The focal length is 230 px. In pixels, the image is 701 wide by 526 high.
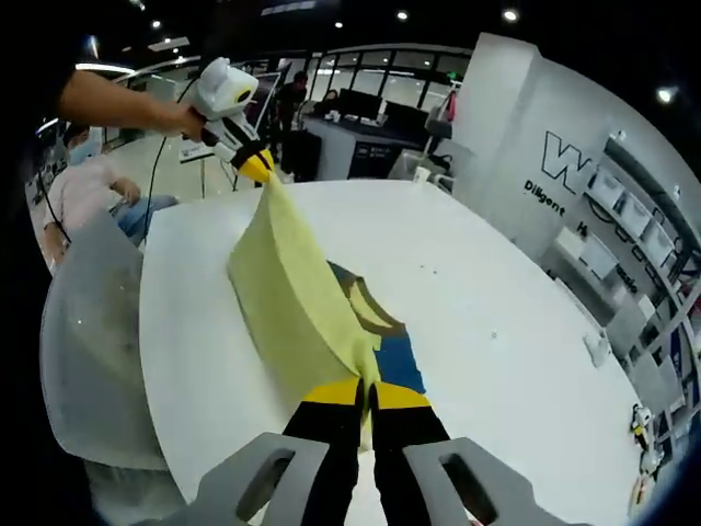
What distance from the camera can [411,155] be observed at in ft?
6.975

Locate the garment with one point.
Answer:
[297,297]

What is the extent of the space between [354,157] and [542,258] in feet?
7.223

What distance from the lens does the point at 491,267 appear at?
62.9 cm

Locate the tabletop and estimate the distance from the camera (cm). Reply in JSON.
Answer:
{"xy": [482, 319], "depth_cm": 45.3}

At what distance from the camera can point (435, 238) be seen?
2.143 ft

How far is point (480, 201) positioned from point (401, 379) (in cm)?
254.4

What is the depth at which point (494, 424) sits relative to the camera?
0.908ft

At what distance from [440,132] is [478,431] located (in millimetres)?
2637

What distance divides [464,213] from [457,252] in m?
0.385

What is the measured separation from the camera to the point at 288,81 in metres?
2.398

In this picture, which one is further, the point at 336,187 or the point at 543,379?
the point at 336,187

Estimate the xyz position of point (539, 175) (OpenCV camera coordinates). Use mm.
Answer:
(1828, -1022, 1731)

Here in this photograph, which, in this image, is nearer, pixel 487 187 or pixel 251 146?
pixel 251 146

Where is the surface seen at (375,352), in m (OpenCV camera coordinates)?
(0.018, 0.117, 0.335)

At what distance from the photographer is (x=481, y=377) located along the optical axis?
13.51 inches

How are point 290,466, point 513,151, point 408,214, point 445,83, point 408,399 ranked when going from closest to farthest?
1. point 290,466
2. point 408,399
3. point 408,214
4. point 513,151
5. point 445,83

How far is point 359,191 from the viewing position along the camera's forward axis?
0.765 meters

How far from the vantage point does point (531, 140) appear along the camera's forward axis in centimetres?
164.2
